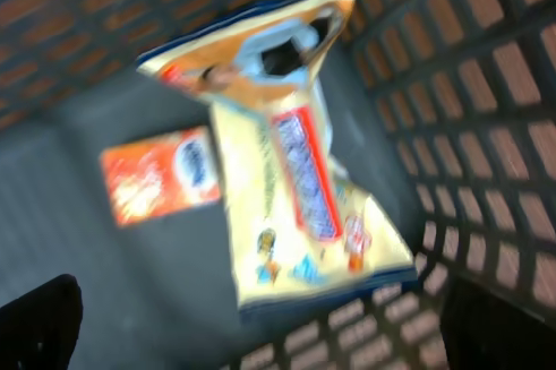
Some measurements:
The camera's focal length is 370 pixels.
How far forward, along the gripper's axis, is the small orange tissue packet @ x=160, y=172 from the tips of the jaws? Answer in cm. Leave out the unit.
15.9
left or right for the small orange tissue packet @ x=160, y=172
left
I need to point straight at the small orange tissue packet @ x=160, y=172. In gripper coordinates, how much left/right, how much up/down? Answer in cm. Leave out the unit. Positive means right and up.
-6.6, -4.4
